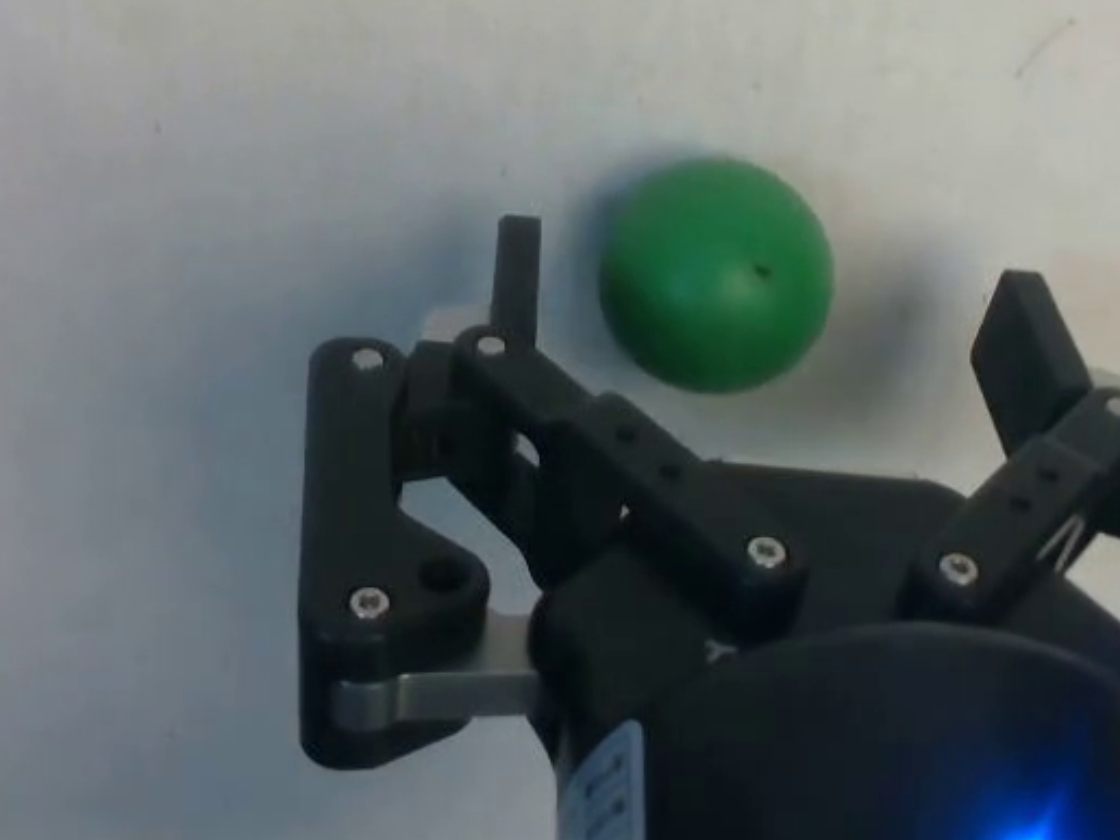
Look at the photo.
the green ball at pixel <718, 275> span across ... 41 millimetres
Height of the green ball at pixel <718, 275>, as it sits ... 40 millimetres
